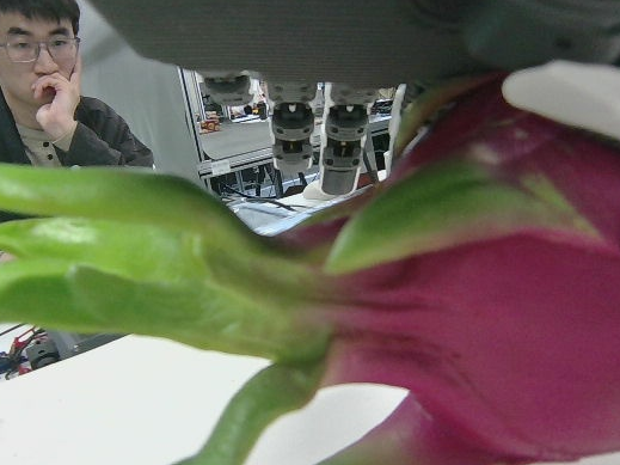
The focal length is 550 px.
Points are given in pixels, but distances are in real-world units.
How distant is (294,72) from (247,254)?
0.04m

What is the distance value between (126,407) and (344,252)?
0.29m

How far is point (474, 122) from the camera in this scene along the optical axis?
99 millimetres

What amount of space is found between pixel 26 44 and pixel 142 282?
3.380 feet

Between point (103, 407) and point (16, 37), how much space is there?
850 mm

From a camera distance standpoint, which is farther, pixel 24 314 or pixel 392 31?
pixel 24 314

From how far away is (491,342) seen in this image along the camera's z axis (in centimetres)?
11.1

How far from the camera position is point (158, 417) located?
330mm

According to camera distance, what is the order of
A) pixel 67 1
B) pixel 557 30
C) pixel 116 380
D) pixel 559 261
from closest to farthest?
1. pixel 557 30
2. pixel 559 261
3. pixel 116 380
4. pixel 67 1

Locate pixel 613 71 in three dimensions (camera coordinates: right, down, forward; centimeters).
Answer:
(4.4, -2.3, 8.1)

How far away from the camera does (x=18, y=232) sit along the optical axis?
0.12m

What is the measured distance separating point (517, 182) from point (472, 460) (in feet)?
0.24

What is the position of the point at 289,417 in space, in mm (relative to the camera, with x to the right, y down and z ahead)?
(-11, 102, 307)

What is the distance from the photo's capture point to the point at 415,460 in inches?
5.38

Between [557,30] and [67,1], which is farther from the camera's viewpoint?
[67,1]

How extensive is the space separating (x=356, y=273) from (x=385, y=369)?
24mm

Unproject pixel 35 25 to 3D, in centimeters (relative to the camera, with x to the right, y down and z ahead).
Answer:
(-49.0, -36.9, 95.5)

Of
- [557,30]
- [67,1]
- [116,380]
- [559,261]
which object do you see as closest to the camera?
[557,30]

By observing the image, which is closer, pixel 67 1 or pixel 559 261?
pixel 559 261

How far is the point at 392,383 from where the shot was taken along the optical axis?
0.12 metres

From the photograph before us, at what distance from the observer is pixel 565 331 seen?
0.11m

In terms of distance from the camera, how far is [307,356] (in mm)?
120

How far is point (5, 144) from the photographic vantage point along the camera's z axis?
1024 millimetres
